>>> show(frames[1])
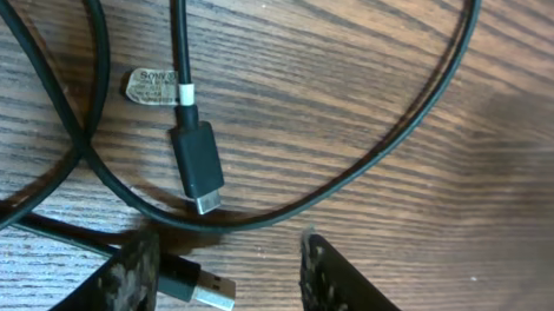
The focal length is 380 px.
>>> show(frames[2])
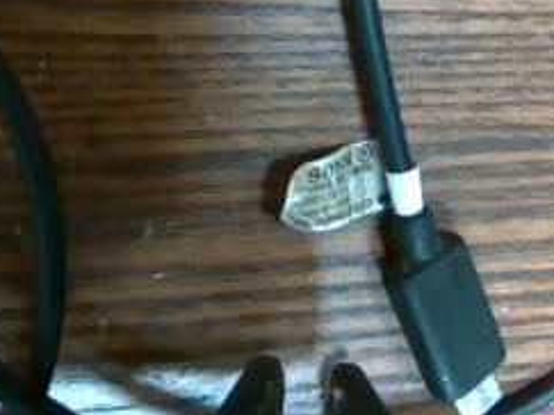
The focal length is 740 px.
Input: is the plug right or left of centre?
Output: Right
